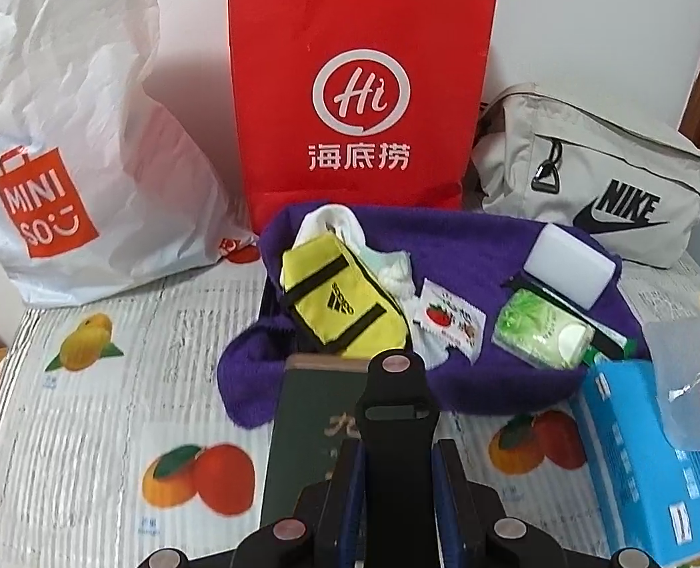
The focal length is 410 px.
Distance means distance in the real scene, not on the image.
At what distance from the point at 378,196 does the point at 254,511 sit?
310 mm

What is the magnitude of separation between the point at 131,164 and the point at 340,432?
0.243m

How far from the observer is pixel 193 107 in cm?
41.9

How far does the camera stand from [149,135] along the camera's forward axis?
0.283 meters

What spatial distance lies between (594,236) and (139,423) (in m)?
0.495

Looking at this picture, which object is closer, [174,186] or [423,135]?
[174,186]

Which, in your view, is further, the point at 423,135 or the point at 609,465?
the point at 423,135

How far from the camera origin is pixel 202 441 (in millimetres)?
259

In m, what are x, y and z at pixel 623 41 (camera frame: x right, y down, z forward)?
(0.377, -0.382, 0.425)

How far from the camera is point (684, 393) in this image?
17.2 cm

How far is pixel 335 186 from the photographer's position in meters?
0.404

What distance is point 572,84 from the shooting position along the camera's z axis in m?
0.473

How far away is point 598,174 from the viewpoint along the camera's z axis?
38.8cm

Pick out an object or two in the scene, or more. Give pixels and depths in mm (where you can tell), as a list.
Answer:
- white foam block (567, 272): 354 mm
- dark green rectangular box (303, 443): 198 mm
- beige Nike waist bag (589, 184): 392 mm
- white crumpled Miniso plastic bag (64, 145)
- rumpled purple towel (470, 258): 407 mm
- green wet-wipe pack (540, 327): 301 mm

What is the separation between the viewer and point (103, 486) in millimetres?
226

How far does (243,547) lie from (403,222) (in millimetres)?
374

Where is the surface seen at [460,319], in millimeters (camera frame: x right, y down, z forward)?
(89, 28, 324)

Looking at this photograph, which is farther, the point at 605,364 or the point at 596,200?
the point at 596,200
